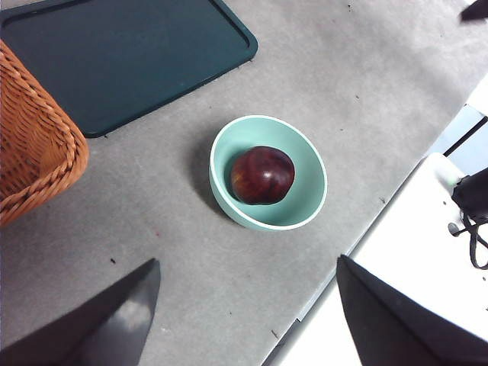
> Determine whether the red fruit is narrower than 3 cm.
No
> Now find how far the dark green tray at (112, 60) is from the wicker basket at (44, 148).
14.1 cm
